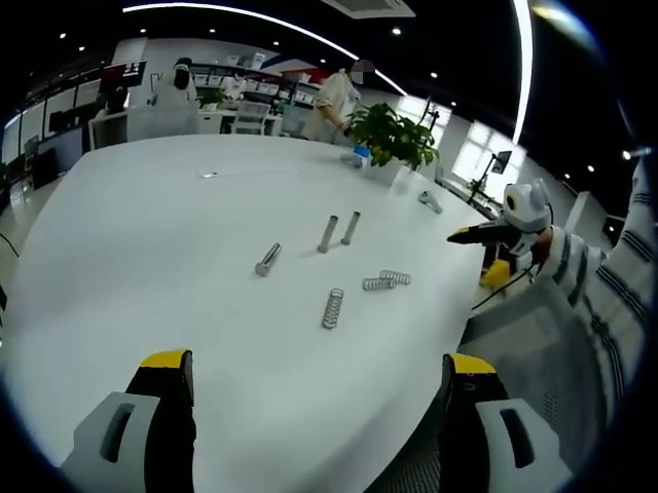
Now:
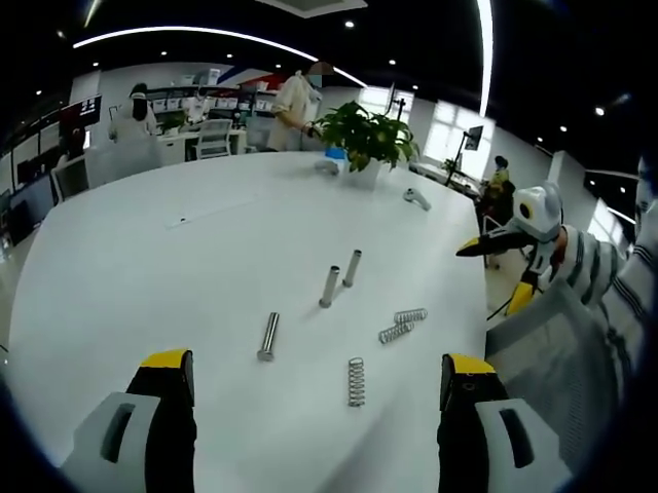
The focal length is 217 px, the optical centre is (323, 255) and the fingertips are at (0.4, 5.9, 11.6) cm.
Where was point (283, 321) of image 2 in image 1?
[283, 252]
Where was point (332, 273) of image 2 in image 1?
[331, 222]
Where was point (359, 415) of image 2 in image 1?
[329, 335]
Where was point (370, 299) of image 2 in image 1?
[363, 256]
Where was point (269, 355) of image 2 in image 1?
[266, 270]
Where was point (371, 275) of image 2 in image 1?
[370, 243]
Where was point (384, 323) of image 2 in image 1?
[370, 275]
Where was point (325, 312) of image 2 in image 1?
[321, 256]
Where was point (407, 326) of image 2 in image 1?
[390, 283]
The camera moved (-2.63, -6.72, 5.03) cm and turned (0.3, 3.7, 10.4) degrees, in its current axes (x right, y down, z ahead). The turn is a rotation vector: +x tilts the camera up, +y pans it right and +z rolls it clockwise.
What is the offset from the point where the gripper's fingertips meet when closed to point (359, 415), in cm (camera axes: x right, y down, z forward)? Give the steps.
Match in image 1: (329, 335)
Lens distortion: too large to triangulate
Depth by eye ~ 16.3 cm
Right of the camera ~ 3.4 cm
Down from the camera ~ 15.2 cm
Offset = (right, down, depth) - fingertips = (3.4, 15.2, 16.3) - (0.4, 5.9, 11.6) = (3.0, 9.3, 4.7) cm
Between the fingers? no
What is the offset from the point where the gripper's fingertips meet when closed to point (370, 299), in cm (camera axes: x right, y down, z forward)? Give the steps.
Match in image 1: (363, 256)
Lens distortion: small
Without the rotation = (363, 256) rotated by (-0.3, -3.7, -10.4) degrees = (348, 251)
Parallax in y = 251 - 299 = -48 px
Pixels from centre = 251 - 255 = -4 px
Depth = (focal length * move down - pixels from centre * move ahead) / parallax = (217 * (-6.72) - (-4) * 5.03) / (-48) = (-1458.24 - (-20.12)) / (-48) = -1438.12 / (-48) = 30.0 cm
Right of the camera ~ 6.6 cm
Down from the camera ~ 6.3 cm
Offset = (right, down, depth) - fingertips = (6.6, 6.3, 30.0) - (0.4, 5.9, 11.6) = (6.2, 0.4, 18.4) cm
Between the fingers? no
